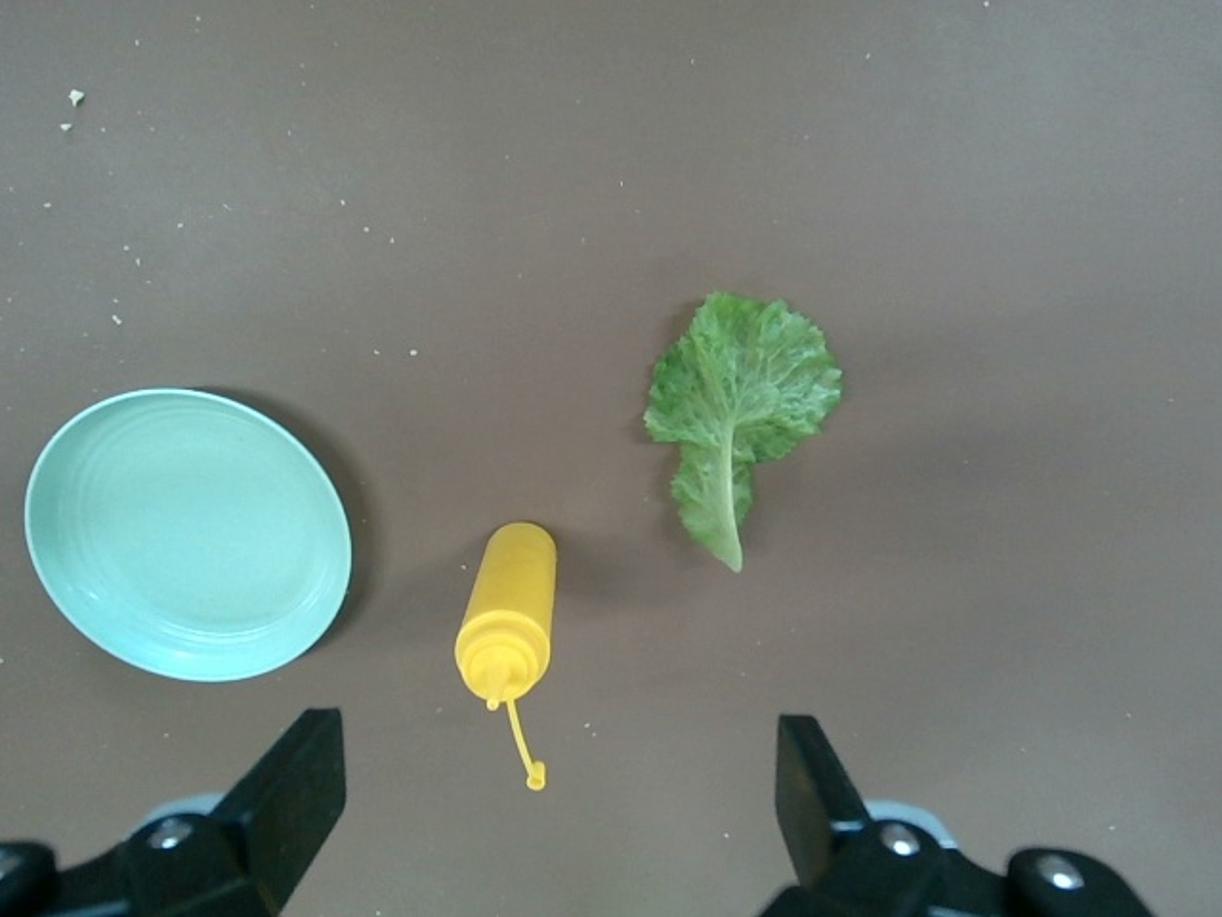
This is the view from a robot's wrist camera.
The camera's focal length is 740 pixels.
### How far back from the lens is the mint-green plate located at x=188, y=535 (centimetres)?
48.2 centimetres.

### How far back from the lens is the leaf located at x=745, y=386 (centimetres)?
46.0 centimetres.

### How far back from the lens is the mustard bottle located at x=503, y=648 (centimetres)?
35.1 centimetres.

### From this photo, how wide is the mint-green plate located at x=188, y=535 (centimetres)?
19.8 centimetres.

